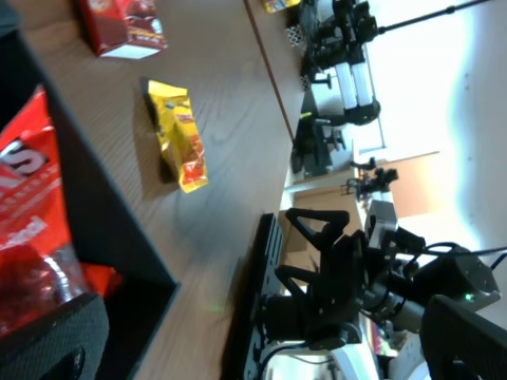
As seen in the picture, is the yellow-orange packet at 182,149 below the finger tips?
No
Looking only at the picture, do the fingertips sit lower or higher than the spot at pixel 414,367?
Higher
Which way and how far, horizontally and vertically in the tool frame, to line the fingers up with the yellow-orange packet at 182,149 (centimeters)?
Left: 8.8 cm, then down: 5.4 cm
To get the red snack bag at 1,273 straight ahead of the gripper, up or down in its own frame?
Down
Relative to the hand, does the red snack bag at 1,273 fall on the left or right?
Left
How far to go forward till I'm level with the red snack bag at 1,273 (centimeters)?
Around 6.2 cm
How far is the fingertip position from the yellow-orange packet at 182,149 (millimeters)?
Around 308 mm
